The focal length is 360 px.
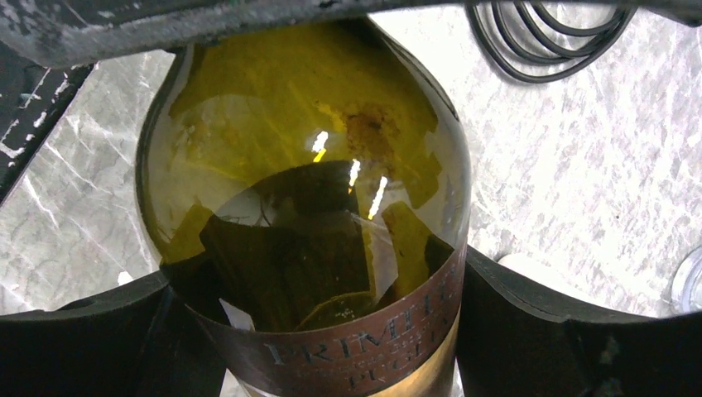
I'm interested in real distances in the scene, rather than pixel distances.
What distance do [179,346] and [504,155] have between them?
26.5cm

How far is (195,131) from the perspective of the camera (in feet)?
0.206

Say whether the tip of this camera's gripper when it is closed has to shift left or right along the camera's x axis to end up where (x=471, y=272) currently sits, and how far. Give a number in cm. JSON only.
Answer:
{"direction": "right", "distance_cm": 3.9}

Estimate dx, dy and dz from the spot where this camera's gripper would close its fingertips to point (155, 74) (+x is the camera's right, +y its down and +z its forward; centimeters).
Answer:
(-10.9, -8.8, 5.3)

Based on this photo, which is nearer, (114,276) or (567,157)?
(114,276)

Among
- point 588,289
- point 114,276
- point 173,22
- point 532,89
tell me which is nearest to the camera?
point 173,22

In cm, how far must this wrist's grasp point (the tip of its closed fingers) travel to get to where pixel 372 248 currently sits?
8.7

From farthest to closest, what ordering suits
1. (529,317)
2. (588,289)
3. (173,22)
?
(588,289) > (529,317) > (173,22)

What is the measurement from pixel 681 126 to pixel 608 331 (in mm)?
415

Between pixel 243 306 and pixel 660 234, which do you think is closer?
pixel 243 306

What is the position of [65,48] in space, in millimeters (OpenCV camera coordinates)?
(-46, -23, 56)

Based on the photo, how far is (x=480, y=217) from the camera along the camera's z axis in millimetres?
293

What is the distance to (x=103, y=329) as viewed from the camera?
0.063 m

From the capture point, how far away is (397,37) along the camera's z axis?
0.787ft

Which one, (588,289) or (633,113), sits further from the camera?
(588,289)

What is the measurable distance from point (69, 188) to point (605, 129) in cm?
40.2

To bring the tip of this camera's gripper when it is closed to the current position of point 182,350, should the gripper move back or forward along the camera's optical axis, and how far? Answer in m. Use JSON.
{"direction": "back", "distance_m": 0.057}

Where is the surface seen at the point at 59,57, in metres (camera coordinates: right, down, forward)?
(-0.049, -0.023, 0.058)

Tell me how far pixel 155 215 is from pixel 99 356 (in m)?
0.026

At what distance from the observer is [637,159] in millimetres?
334

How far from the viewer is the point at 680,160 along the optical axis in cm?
35.3

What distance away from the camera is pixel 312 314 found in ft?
0.212

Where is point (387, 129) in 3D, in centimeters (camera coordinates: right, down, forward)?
(0.5, -1.2, 6.3)

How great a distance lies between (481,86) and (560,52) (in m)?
0.066

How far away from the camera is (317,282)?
0.063m

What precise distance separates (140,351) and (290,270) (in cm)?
4.0

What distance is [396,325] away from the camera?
2.78 inches
